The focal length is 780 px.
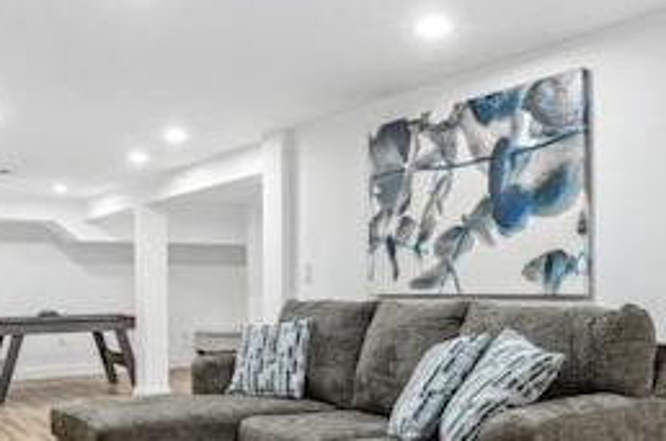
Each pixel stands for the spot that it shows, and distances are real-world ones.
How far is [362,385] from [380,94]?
1.59 metres

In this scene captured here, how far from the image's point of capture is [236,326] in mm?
9959

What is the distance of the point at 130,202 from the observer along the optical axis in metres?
7.53

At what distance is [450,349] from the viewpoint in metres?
2.87

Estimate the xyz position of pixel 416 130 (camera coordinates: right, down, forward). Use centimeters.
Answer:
(41, -44, 393)

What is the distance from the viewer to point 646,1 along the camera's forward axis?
288 cm

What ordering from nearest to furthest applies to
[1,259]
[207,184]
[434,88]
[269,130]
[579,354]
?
[579,354] → [434,88] → [269,130] → [207,184] → [1,259]

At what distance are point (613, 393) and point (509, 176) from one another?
3.68ft

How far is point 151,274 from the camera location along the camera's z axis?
24.8 feet

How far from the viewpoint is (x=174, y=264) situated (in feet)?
31.9

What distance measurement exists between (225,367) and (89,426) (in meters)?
1.01

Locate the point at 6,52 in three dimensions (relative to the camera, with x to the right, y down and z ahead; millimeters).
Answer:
(-1448, -734, 3461)

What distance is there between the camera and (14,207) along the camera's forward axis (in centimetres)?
819

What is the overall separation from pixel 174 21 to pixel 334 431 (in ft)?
5.61

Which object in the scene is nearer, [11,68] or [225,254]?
[11,68]

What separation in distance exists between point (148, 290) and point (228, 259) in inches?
101

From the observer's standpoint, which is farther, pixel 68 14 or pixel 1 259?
pixel 1 259

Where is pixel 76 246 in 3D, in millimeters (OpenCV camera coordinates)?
(-3093, 326, 9269)

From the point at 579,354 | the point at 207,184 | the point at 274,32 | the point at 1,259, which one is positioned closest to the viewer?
the point at 579,354

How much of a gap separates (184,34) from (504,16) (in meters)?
1.29

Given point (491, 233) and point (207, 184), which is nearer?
point (491, 233)

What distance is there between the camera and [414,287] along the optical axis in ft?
12.7

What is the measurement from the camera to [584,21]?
309cm
